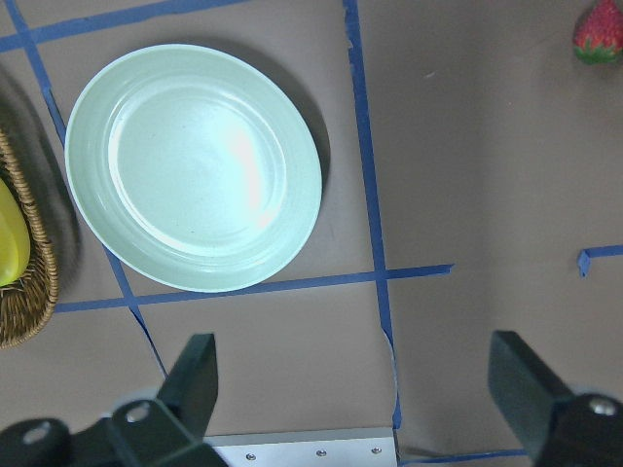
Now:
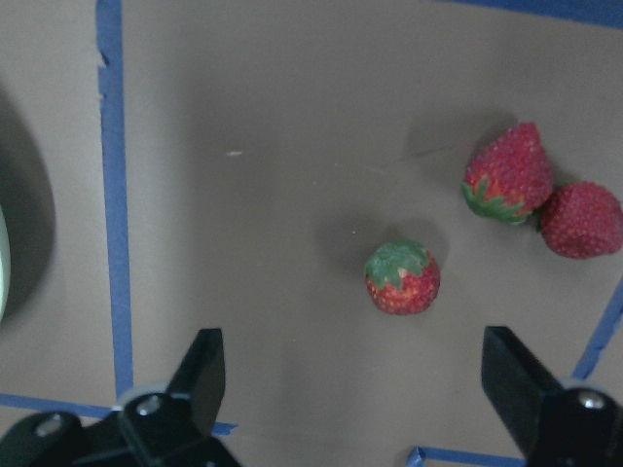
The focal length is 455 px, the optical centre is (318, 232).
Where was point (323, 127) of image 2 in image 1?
[480, 42]
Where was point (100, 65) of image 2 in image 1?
[349, 47]
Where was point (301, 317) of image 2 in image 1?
[485, 171]
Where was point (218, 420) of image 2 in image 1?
[440, 263]
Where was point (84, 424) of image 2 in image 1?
[354, 287]
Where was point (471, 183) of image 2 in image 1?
[580, 44]
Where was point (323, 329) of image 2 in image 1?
[501, 175]
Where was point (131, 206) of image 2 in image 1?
[373, 126]
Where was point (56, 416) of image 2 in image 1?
on the gripper
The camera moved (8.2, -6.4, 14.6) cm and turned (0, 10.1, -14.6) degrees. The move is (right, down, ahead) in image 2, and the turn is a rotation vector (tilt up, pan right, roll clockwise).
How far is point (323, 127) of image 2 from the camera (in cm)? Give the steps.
In image 1: (480, 42)
Lens distortion: small
Corrected for the turn = (480, 42) rotated by (0, -10.1, 14.6) degrees = (435, 87)
Parallax in x = 435 - 323 = 112 px
Pixels from centre = 435 - 318 = 117 px
Depth = (focal length * move right - pixels from centre * move ahead) / parallax = (455 * 8.2 - 117 * 14.6) / 112 = (3731 - 1708.2) / 112 = 2022.8 / 112 = 18.1 cm
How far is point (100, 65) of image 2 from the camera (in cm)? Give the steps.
In image 1: (349, 47)
Lens distortion: small
Corrected for the turn = (349, 47) rotated by (0, -10.1, 14.6) degrees = (315, 52)
Parallax in x = 315 - 100 = 215 px
Pixels from centre = 315 - 318 = -3 px
Depth = (focal length * move right - pixels from centre * move ahead) / parallax = (455 * 8.2 - (-3) * 14.6) / 215 = (3731 - (-43.8)) / 215 = 3774.8 / 215 = 17.6 cm
